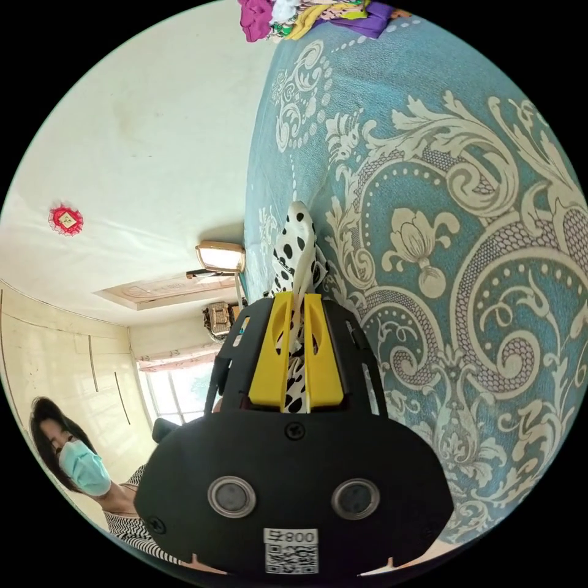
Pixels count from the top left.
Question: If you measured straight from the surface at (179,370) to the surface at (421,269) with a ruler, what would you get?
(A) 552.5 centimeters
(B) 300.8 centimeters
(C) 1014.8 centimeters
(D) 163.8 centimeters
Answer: (A)

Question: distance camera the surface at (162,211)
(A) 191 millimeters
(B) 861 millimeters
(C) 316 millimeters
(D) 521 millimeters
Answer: (B)

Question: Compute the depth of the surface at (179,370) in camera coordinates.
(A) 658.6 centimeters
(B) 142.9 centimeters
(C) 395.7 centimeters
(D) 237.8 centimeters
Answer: (C)

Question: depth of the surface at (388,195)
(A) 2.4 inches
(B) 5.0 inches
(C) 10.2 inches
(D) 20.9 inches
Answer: (B)

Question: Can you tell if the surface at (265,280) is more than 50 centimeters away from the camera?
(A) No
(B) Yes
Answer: (B)

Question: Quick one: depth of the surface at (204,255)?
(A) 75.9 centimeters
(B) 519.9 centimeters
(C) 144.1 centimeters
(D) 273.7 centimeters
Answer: (C)

